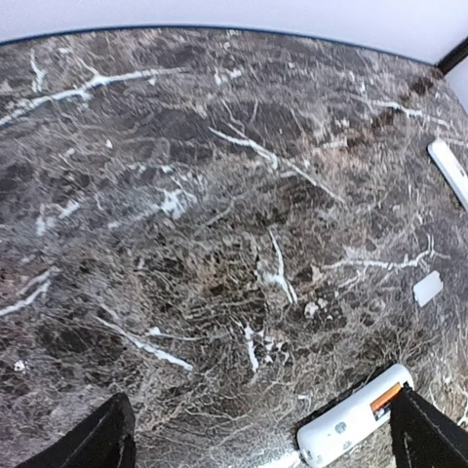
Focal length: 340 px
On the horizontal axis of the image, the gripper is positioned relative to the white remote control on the left.
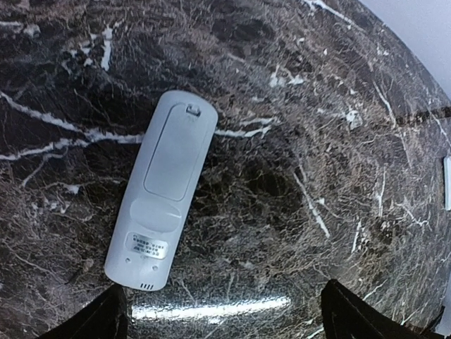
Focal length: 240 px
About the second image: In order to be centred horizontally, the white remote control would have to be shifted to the right.
